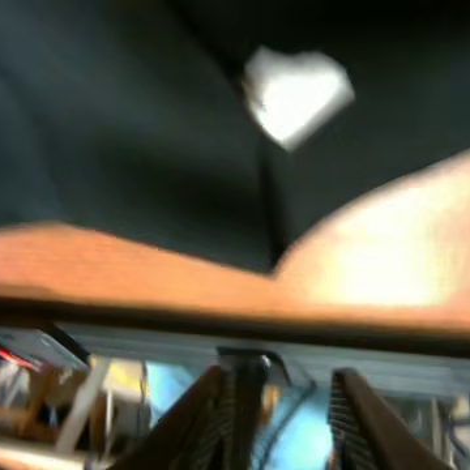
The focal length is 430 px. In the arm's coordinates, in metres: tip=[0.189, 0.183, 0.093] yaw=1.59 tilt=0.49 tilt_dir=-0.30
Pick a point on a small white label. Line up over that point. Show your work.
Small white label: at (297, 89)
Spot straight below the gripper: (325, 115)
Offset right in the picture ≈ -0.011 m
Offset up in the picture ≈ 0.010 m
Picture right, in the arm's axes = (cos(yaw), sin(yaw)) = (cos(1.59), sin(1.59)) = (-0.019, 1.000)
Picture up, in the arm's axes = (-sin(yaw), cos(yaw)) = (-1.000, -0.019)
Move = offset right × picture right + offset up × picture up = -0.011 × (-0.019, 1.000) + 0.010 × (-1.000, -0.019) = (-0.010, -0.011) m
New position = tip + move = (0.189, 0.183) + (-0.010, -0.011) = (0.179, 0.172) m
Distance to move = √((-0.010)² + (-0.011)²) = 0.015 m
Lined up before the move (within 0.02 m)? 0.015 < 0.02, so yes
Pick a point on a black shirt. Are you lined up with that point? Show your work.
Black shirt: at (62, 118)
Spot straight below the gripper: (325, 115)
Offset right in the picture ≈ -0.113 m
Offset up in the picture ≈ -0.015 m
Picture right, in the arm's axes = (cos(yaw), sin(yaw)) = (cos(1.59), sin(1.59)) = (-0.019, 1.000)
Picture up, in the arm's axes = (-sin(yaw), cos(yaw)) = (-1.000, -0.019)
Move = offset right × picture right + offset up × picture up = -0.113 × (-0.019, 1.000) + (-0.015) × (-1.000, -0.019) = (0.017, -0.113) m
New position = tip + move = (0.189, 0.183) + (0.017, -0.113) = (0.206, 0.070) m
Distance to move = √(0.017² + (-0.113)²) = 0.114 m
Lined up (within 0.02 m)? 0.114 ≥ 0.02, so no
